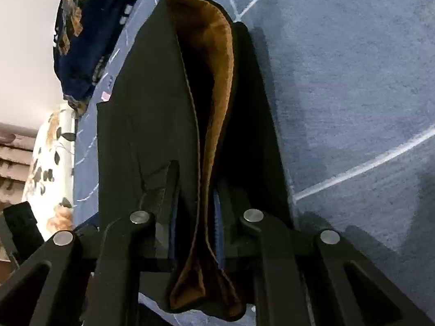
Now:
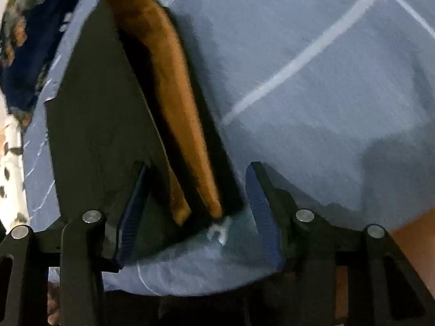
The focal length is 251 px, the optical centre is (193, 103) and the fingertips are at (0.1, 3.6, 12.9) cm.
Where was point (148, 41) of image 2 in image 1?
[213, 62]
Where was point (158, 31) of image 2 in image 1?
[225, 54]
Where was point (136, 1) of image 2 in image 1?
[202, 12]
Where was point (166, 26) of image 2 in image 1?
[235, 49]
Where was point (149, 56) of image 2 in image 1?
[213, 77]
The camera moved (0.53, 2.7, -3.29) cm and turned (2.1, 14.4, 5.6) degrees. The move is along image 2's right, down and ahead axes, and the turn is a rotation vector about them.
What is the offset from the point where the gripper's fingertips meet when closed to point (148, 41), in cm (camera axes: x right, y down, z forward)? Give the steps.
In image 1: (213, 62)
Lens distortion: small
Corrected for the turn = (213, 62) rotated by (-2.1, -14.4, -5.6) degrees = (146, 72)
Disparity in y = 72 − 41 = 31 px
Pixels from centre = 72 − 103 = -31 px
Depth = (focal length × move down − pixels from centre × move ahead) / disparity = (251 × 2.7 − (-31) × (-3.29)) / 31 = (677.7 − 101.99) / 31 = 575.71 / 31 = 18.6 cm
Right of the camera ≈ -3.4 cm
Down from the camera ≈ -4.8 cm
Offset = (right, down, depth) − fingertips = (-3.4, -4.8, 18.6) − (0.1, 3.6, 12.9) = (-3.5, -8.4, 5.7) cm
Is that point where the fingertips would close? no
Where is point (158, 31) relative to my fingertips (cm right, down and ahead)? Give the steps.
In image 1: (225, 54)
Lens distortion: small
Corrected for the turn = (225, 54) rotated by (-2.1, -14.4, -5.6) degrees = (157, 64)
Disparity in y = 64 − 31 = 33 px
Pixels from centre = 64 − 103 = -39 px
Depth = (focal length × move down − pixels from centre × move ahead) / disparity = (251 × 2.7 − (-39) × (-3.29)) / 33 = (677.7 − 128.31) / 33 = 549.39 / 33 = 16.6 cm
Right of the camera ≈ -2.4 cm
Down from the camera ≈ -5.0 cm
Offset = (right, down, depth) − fingertips = (-2.4, -5.0, 16.6) − (0.1, 3.6, 12.9) = (-2.5, -8.6, 3.7) cm
Is that point where the fingertips would close? no
